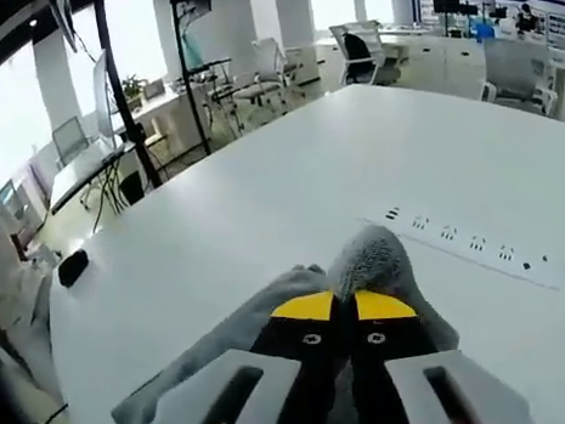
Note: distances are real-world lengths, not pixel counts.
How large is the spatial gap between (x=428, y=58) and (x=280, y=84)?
1.702 metres

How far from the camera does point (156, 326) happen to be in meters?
0.292

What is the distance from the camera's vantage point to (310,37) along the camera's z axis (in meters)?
3.757

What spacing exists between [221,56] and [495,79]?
427.5 centimetres

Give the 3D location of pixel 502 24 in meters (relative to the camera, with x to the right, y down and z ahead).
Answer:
(2.291, -2.006, 1.434)

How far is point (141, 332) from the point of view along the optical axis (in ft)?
0.941

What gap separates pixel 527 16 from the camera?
6.038 ft

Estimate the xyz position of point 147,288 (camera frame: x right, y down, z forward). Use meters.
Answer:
(-0.211, 0.121, 0.346)

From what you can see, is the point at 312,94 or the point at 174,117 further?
the point at 312,94

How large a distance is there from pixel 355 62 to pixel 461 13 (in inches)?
158.85

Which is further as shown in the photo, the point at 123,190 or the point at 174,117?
the point at 174,117

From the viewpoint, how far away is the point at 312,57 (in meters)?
3.590

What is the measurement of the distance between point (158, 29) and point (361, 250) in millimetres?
5016

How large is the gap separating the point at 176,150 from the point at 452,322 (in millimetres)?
3277

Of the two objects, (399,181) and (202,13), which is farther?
(202,13)

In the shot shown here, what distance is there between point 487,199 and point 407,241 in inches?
6.13

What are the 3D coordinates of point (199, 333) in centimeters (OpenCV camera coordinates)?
(-10.5, 14.6, 27.4)

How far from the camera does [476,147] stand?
0.397 meters

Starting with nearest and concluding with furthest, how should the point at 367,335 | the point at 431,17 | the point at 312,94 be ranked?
the point at 367,335, the point at 312,94, the point at 431,17

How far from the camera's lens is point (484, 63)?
1.386 metres

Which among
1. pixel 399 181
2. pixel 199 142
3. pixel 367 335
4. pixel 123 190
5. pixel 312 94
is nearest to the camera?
pixel 367 335

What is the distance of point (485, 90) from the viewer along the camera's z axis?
1220 mm

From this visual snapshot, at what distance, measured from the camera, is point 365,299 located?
10.3cm
